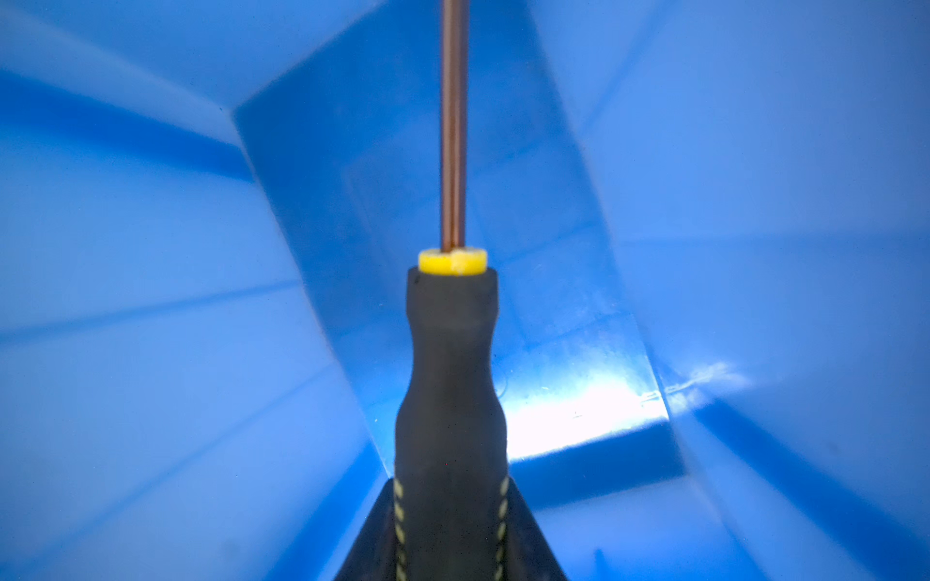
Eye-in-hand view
the screwdriver distance (gripper tips) (m) = 0.03
